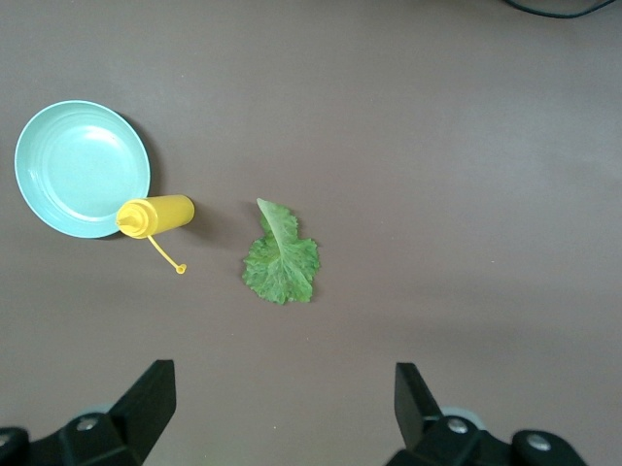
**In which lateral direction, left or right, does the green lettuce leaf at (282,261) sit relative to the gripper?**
left

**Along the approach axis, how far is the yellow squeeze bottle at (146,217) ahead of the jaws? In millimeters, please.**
276 millimeters

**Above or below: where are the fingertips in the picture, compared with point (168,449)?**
above

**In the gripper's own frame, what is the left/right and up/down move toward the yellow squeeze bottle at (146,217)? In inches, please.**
left 7.0 inches, up 1.9 inches

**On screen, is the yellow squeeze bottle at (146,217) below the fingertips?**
no

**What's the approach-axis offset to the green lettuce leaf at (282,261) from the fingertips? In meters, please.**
0.402 meters

